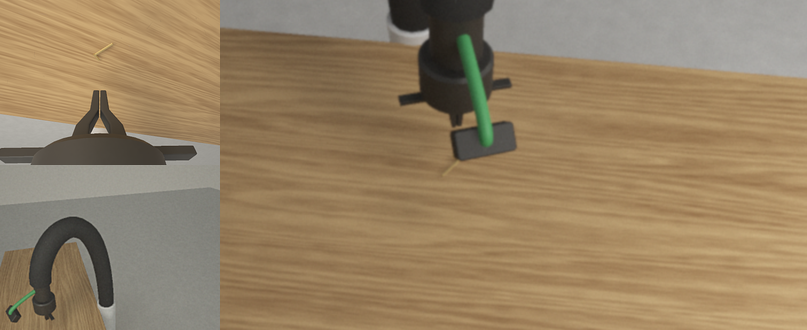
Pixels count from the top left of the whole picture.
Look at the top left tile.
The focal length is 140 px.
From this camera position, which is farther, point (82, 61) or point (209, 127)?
point (209, 127)

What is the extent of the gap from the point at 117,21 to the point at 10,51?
0.163 meters

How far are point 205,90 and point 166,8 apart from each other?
223mm

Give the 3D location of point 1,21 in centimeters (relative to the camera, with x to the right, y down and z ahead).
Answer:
(-13.9, -7.8, 16.9)

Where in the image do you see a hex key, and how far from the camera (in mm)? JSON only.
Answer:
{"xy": [101, 51], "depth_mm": 211}

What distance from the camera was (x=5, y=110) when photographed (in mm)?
287

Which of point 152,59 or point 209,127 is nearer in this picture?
point 152,59

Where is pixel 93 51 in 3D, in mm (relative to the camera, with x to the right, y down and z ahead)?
(-26, -49, 213)

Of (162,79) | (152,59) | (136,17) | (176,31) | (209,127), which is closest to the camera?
(136,17)

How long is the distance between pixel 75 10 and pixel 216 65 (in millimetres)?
270

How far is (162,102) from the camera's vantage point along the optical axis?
1.079ft

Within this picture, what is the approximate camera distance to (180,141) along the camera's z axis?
85.06 inches

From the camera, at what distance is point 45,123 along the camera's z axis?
56.58 inches

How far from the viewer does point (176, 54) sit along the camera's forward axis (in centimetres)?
23.6

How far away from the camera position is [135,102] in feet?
1.037

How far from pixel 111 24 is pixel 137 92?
15.6 cm

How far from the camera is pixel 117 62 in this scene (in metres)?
0.233

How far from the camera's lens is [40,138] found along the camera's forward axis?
1642 mm
